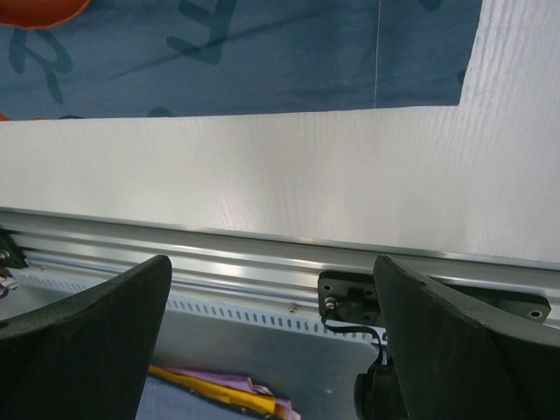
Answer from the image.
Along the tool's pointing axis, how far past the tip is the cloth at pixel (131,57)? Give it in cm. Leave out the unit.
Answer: 15.6
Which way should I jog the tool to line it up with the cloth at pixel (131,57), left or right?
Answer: left
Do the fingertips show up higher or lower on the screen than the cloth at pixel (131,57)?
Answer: lower
